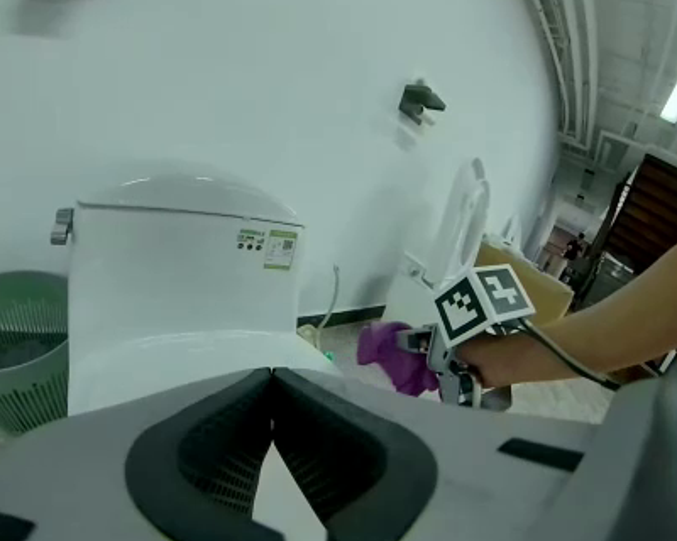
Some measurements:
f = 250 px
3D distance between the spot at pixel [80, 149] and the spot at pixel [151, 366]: 51 cm
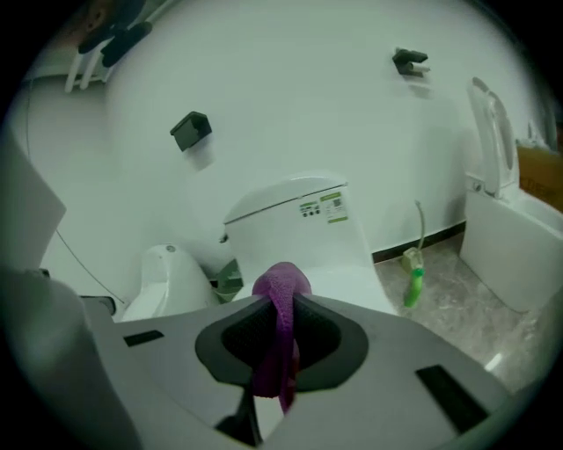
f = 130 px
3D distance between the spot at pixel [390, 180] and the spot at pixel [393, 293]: 58 cm
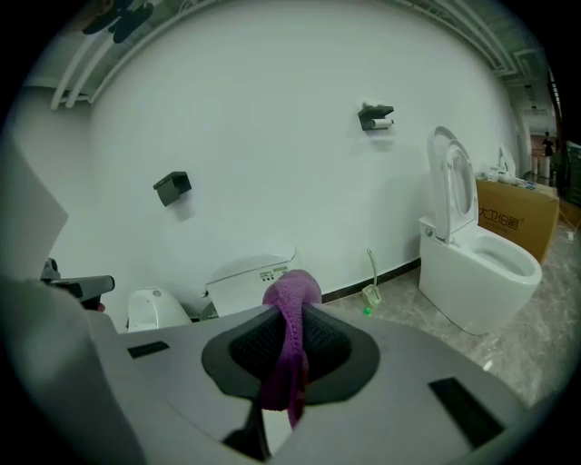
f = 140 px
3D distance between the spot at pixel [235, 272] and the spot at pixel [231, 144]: 62 cm
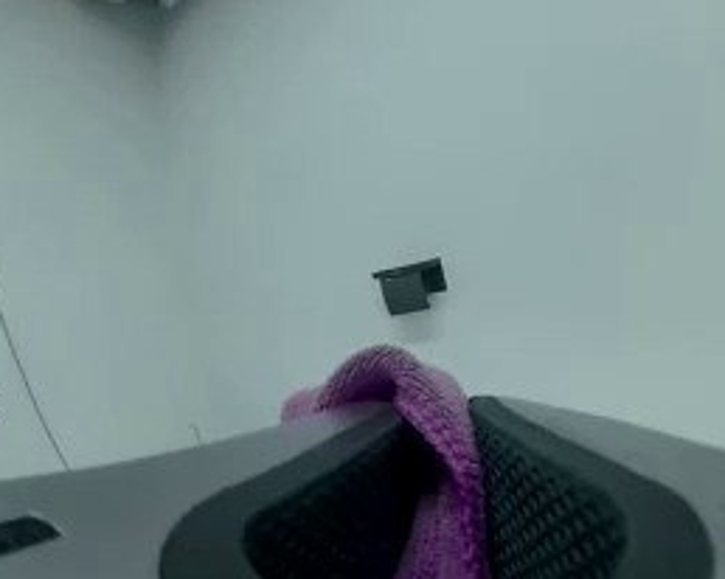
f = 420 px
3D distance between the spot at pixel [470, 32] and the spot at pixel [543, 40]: 23 cm
